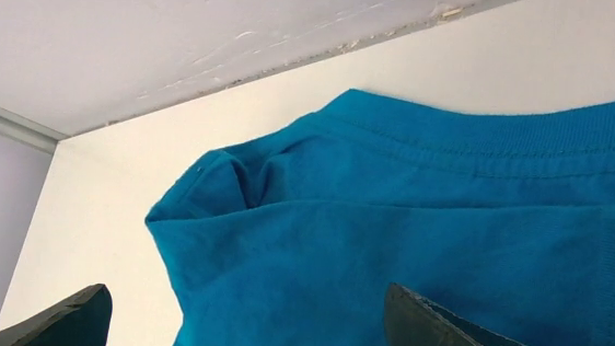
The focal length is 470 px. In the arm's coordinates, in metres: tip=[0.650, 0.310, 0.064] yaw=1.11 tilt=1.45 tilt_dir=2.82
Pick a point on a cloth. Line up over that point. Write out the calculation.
Cloth: at (534, 216)
Going straight down, the gripper lands at: (318, 320)
Gap right in the image ≈ 0.075 m
Gap up in the image ≈ 0.014 m
Image right, in the arm's axes = (cos(yaw), sin(yaw)) = (cos(1.11), sin(1.11)) = (0.445, 0.896)
Image up, in the arm's axes = (-sin(yaw), cos(yaw)) = (-0.896, 0.445)
Move = gap right × image right + gap up × image up = 0.075 × (0.445, 0.896) + 0.014 × (-0.896, 0.445) = (0.021, 0.073) m
Target = tip + move = (0.650, 0.310) + (0.021, 0.073) = (0.671, 0.383) m
Distance to move = √(0.021² + 0.073²) = 0.076 m
Lined up before moving (within 0.02 m)? 0.076 ≥ 0.02, so no
